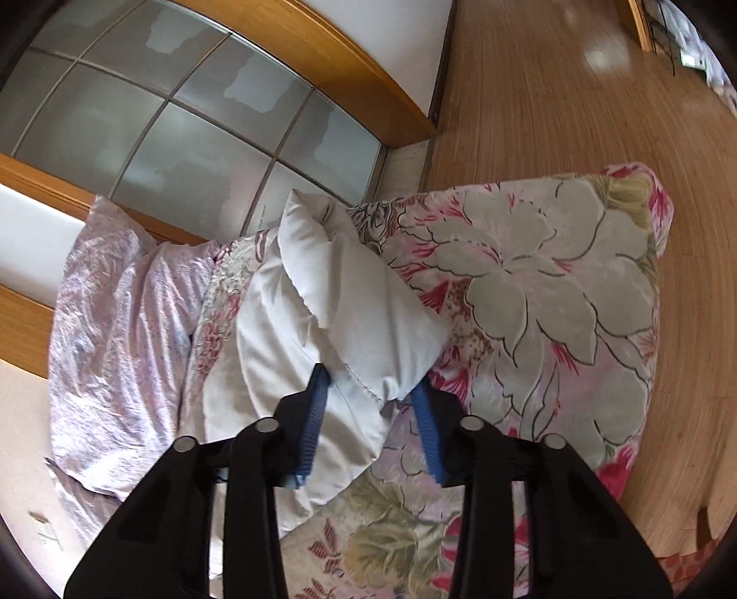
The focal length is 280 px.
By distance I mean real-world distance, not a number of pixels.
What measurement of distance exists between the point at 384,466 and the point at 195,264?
39.9cm

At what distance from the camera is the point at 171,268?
36.1 centimetres

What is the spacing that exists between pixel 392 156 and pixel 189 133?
0.987 meters

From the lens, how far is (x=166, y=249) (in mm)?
380

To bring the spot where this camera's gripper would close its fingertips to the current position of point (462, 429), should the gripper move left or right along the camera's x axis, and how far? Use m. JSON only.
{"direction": "right", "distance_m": 0.027}

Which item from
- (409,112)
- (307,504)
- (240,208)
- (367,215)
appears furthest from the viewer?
(409,112)

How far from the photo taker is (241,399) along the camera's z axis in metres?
0.186

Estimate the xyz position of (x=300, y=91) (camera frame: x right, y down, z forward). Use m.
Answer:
(-0.306, -0.942, 1.008)

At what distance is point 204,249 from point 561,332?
1.504ft

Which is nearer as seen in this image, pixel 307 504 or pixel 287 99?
pixel 307 504

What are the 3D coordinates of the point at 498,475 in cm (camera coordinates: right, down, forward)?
(3.3, 4.4, 5.5)

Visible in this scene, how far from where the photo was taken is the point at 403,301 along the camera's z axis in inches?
4.29

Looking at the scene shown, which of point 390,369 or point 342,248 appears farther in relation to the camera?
point 342,248

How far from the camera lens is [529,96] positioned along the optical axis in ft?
2.868

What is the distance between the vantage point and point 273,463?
0.220ft

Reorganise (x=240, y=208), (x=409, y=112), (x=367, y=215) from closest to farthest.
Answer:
(x=367, y=215)
(x=240, y=208)
(x=409, y=112)

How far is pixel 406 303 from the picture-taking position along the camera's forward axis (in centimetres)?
10.9

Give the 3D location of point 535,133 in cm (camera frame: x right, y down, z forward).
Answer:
(65.7, -64.9, 83.1)

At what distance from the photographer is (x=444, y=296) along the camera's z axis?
129 millimetres

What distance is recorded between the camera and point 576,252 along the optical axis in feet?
0.298

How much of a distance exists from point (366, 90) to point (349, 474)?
1377mm

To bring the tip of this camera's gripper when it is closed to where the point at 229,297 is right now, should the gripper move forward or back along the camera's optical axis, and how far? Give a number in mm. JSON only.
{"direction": "forward", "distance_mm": 195}

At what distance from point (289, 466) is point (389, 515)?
3.27 inches

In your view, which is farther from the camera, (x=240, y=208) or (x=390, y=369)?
(x=240, y=208)

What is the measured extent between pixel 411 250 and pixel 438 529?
5.60 inches

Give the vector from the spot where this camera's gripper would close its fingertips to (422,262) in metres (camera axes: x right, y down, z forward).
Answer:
(0.027, -0.055, 0.014)

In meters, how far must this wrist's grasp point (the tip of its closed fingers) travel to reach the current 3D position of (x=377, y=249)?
0.078
